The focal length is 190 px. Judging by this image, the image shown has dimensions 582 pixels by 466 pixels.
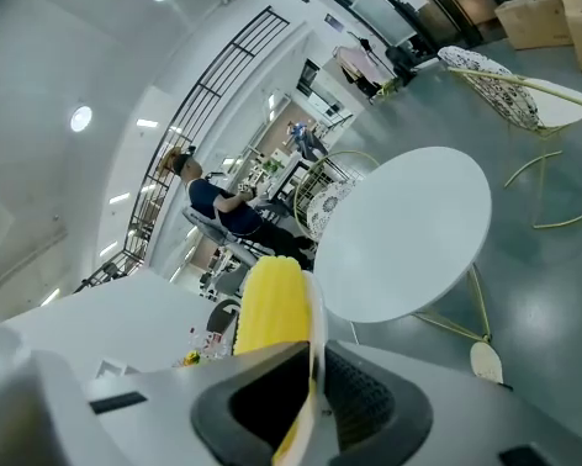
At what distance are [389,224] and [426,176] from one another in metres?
0.15

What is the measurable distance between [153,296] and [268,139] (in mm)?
5249

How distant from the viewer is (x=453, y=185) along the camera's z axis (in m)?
0.28

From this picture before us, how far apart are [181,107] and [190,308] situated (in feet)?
15.38

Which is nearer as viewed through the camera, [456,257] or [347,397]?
[347,397]

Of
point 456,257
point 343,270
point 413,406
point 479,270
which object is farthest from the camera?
point 479,270

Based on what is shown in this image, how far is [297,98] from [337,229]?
6.60 meters

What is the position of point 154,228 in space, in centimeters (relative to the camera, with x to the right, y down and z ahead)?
(-389.8, -19.2, 487.5)

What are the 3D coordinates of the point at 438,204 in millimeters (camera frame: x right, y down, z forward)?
(282, -64, 294)

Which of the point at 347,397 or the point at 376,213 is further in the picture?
the point at 376,213

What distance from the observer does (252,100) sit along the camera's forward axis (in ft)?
15.06

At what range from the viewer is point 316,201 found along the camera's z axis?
109.8 cm

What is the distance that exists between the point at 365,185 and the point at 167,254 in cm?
615.3

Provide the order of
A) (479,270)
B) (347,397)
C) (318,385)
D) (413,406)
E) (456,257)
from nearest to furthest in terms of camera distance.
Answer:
(413,406), (347,397), (318,385), (456,257), (479,270)

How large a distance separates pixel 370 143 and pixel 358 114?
2522mm

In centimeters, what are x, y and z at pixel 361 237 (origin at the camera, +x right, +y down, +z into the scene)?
(18.5, 0.9, 46.3)

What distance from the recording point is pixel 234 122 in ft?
15.12

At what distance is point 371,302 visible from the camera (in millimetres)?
310

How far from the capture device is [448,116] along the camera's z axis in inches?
54.99

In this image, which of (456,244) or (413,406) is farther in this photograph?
(456,244)

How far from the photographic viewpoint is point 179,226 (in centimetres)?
498.4

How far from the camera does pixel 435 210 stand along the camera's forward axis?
0.959ft

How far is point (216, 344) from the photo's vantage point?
0.96m
